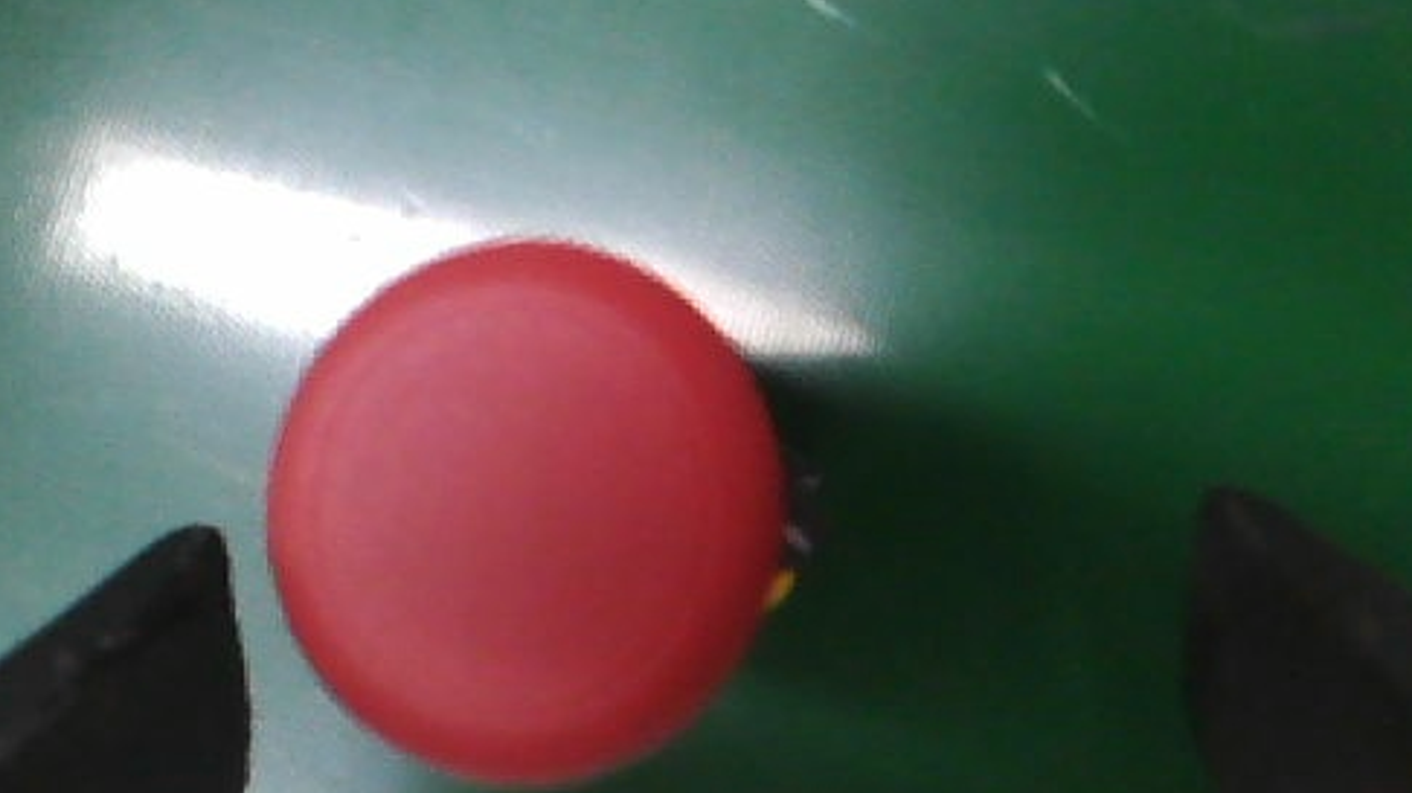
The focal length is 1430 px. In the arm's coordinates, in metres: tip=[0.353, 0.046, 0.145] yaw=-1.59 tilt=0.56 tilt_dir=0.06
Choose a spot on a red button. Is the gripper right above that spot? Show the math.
Red button: pixel (524, 474)
Spot straight below the gripper: (736, 623)
Gap right in the image ≈ -0.012 m
Gap up in the image ≈ 0.012 m
Image right, in the arm's axes = (cos(yaw), sin(yaw)) = (cos(-1.59), sin(-1.59)) = (-0.019, -1.000)
Image up, in the arm's axes = (-sin(yaw), cos(yaw)) = (1.000, -0.019)
Move = gap right × image right + gap up × image up = -0.012 × (-0.019, -1.000) + 0.012 × (1.000, -0.019) = (0.012, 0.012) m
New position = tip + move = (0.353, 0.046) + (0.012, 0.012) = (0.365, 0.058) m
Distance to move = √(0.012² + 0.012²) = 0.017 m
Lined up (within 0.02 m)? 0.017 < 0.02, so yes
